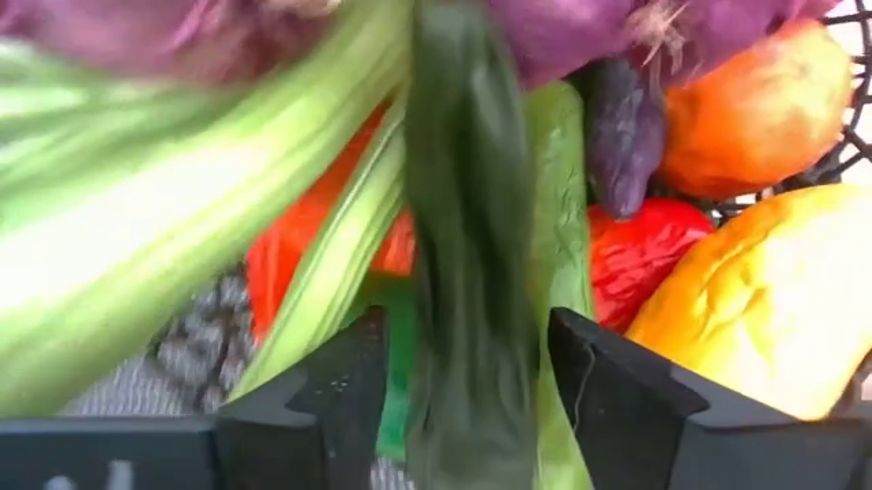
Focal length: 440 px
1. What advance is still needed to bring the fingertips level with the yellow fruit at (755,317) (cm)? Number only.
1.6
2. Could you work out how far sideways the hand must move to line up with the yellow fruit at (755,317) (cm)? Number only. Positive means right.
8.3
